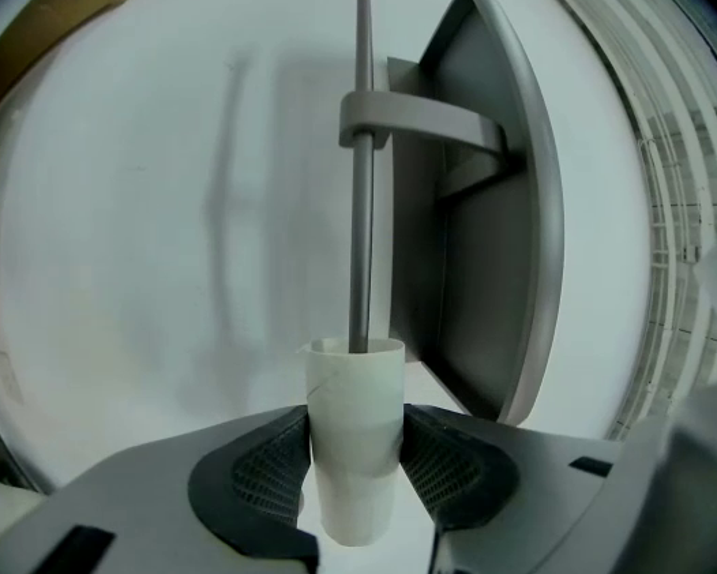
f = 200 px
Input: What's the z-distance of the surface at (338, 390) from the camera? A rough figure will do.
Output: I'd say 67 millimeters.
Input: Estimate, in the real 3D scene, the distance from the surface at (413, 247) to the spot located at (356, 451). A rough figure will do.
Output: It's about 144 millimeters.
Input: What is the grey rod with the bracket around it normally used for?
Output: It looks like a holder rod, which is normally used to keep a paper roll in place.
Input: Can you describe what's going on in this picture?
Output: A gripper with dark, textured finger pads is holding a white cylindrical roll at the end of a grey rod. The rod passes through a curved grey bracket attached to a grey shelf-like fixture, all against a pale wall. Part of a ceiling with pipes or beams shows along the right side.
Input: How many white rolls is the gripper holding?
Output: The gripper is holding one white roll.
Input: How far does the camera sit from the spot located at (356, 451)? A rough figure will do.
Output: About 66 millimeters from the camera.
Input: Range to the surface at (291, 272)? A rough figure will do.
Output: Somewhere near 145 millimeters.
